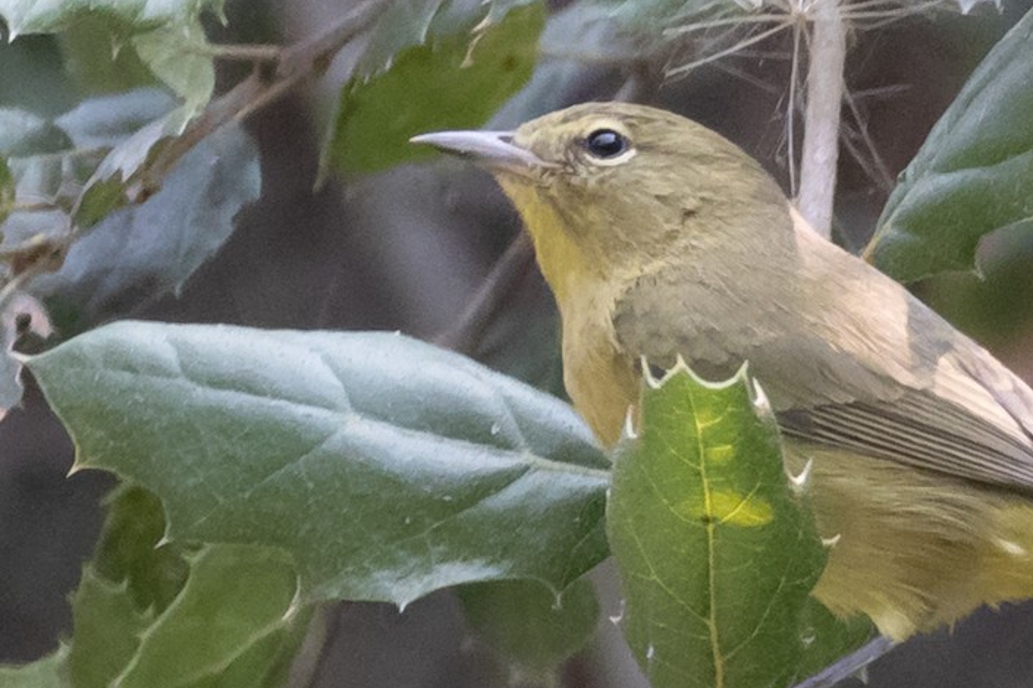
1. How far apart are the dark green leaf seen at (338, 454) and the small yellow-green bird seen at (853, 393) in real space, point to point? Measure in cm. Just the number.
7.3
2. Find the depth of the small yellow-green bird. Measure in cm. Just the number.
29.4
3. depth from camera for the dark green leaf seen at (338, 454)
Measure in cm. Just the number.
23.6
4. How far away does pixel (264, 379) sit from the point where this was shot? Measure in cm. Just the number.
23.5
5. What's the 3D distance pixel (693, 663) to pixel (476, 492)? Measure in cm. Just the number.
2.5
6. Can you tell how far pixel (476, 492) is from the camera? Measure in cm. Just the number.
24.1
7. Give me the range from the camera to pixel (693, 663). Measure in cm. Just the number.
23.9
